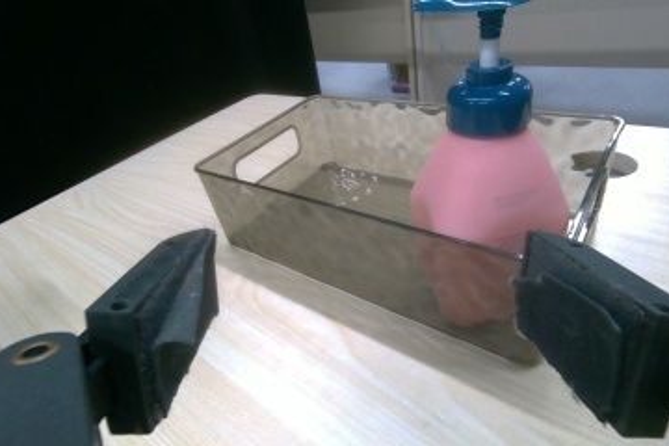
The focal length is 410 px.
The bottle has a depth from the camera of seven inches.
In this image, the depth of the blue cap at [489, 99] is roughly seven inches.
